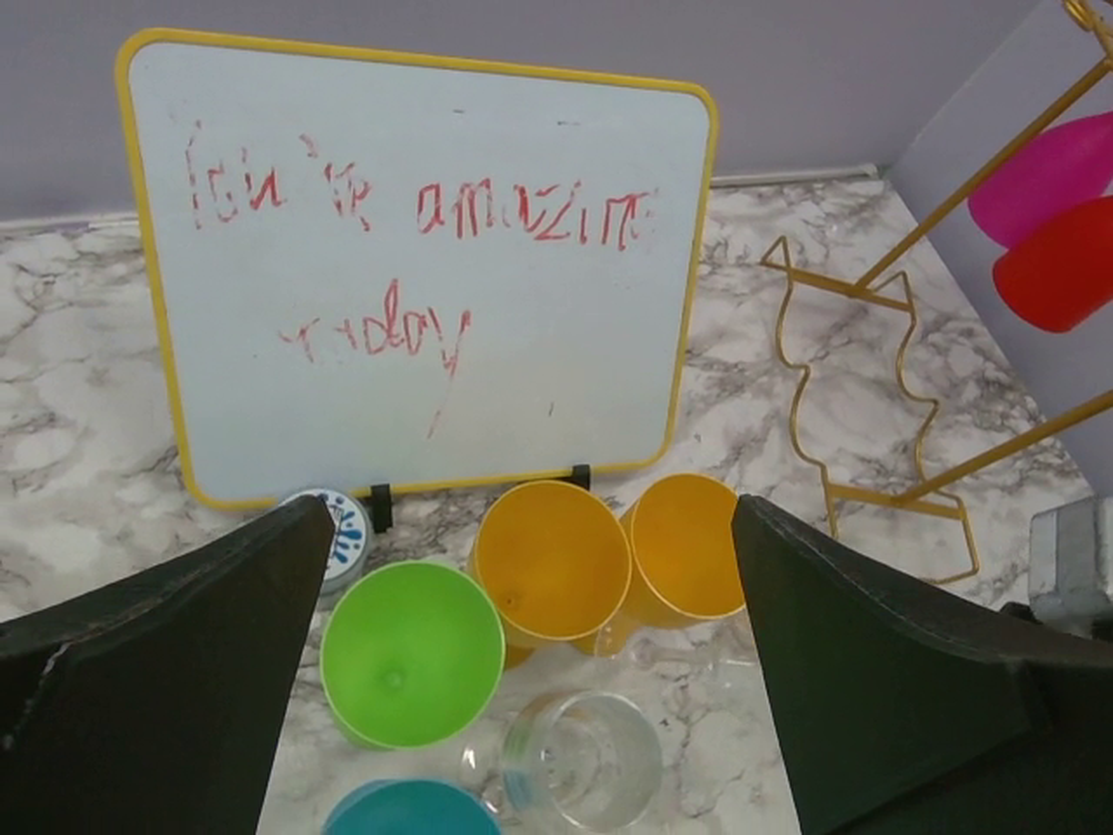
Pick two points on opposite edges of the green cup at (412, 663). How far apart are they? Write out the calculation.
Actual size ≈ 8.3 cm
Opposite edges: (412, 562), (412, 747)
Apparent size = 747 - 562 = 185 px
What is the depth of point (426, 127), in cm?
39.7
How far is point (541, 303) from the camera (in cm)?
46.5
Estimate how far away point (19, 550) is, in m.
0.42
